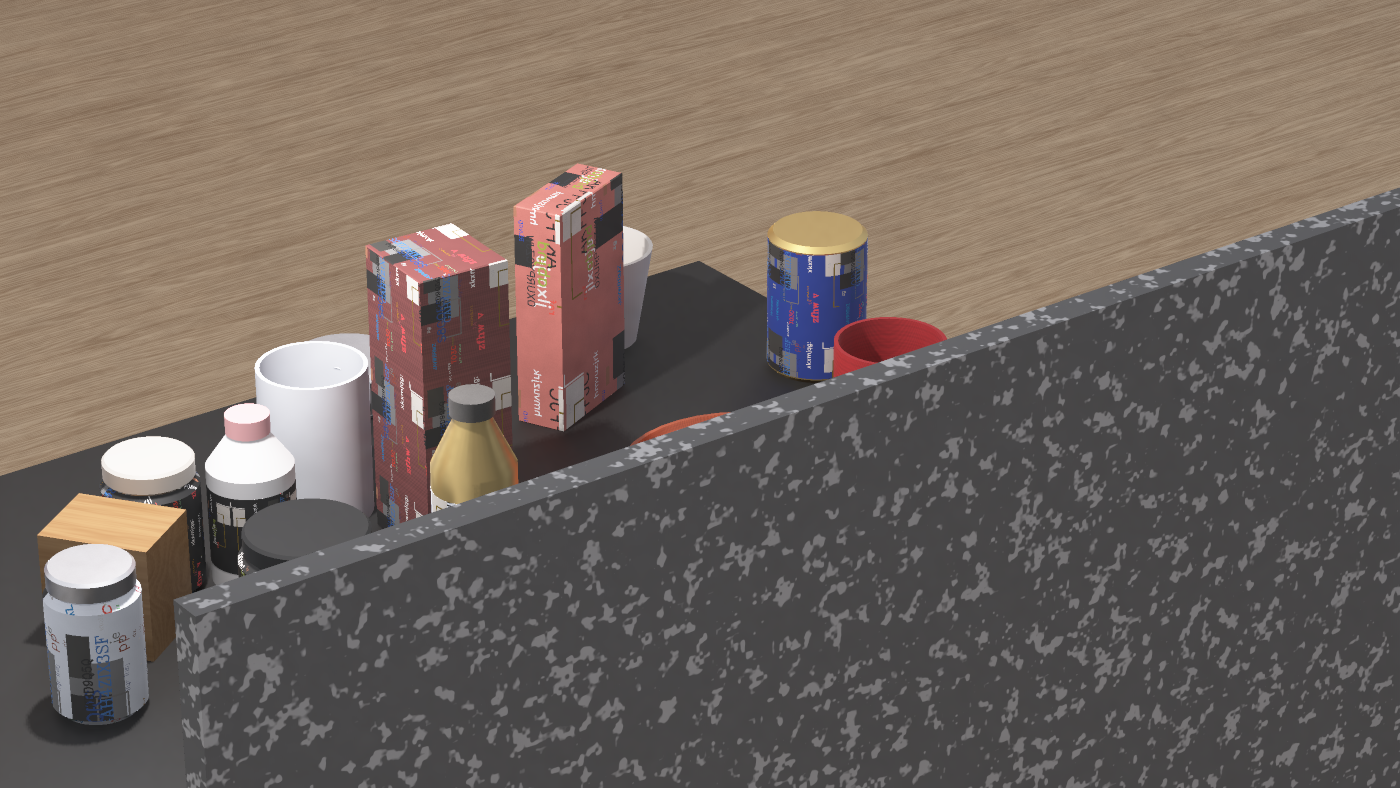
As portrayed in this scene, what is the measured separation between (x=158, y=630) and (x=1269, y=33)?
3204 mm

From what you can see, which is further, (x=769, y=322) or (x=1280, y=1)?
(x=1280, y=1)

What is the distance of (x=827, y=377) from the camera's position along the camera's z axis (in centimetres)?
284.8

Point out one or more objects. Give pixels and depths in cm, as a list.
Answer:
- mug (321, 418): 260.5 cm
- can (813, 290): 281.7 cm

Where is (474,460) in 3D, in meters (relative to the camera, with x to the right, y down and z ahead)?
(-0.144, 0.043, 2.465)

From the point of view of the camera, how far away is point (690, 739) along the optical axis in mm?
1985

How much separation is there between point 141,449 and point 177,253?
221.2cm

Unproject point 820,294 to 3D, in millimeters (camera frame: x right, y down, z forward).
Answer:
(88, -73, 2818)

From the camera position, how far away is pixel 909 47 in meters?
5.358

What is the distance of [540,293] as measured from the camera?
8.997 feet

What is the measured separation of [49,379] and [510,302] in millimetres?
559

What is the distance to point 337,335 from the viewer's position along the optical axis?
2848 mm

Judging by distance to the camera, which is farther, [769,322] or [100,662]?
[769,322]

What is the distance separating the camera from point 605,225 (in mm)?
2771

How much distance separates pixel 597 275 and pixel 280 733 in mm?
999

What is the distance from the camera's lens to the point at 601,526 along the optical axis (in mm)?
1894

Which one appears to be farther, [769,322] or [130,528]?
[769,322]

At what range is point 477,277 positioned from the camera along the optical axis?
2.532 m
